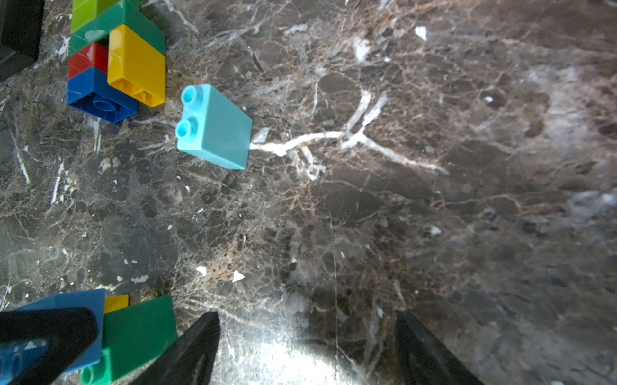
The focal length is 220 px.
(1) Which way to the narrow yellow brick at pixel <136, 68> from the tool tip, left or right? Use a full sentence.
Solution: For alignment with the narrow yellow brick at pixel <136, 68>, the direction of travel is left.
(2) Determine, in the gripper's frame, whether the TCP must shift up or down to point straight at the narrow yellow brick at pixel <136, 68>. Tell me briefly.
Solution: Move up.
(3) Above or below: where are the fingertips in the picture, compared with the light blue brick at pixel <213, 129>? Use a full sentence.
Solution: The fingertips appear below the light blue brick at pixel <213, 129> in the picture.
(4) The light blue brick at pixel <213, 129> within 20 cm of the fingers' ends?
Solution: Yes.
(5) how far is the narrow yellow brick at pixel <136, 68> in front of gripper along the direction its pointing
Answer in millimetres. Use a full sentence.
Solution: For the fingertips to be even with the narrow yellow brick at pixel <136, 68>, the arm must advance 113 mm.
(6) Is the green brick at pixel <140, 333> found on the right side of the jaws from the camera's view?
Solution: No.
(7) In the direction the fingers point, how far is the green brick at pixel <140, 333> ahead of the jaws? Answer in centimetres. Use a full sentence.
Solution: The green brick at pixel <140, 333> lies ahead of the gripper tips, along the gripper axis, by 1.6 cm.
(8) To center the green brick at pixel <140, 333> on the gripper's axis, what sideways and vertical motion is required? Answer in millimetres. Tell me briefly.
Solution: The gripper should go 96 mm left and 34 mm down.
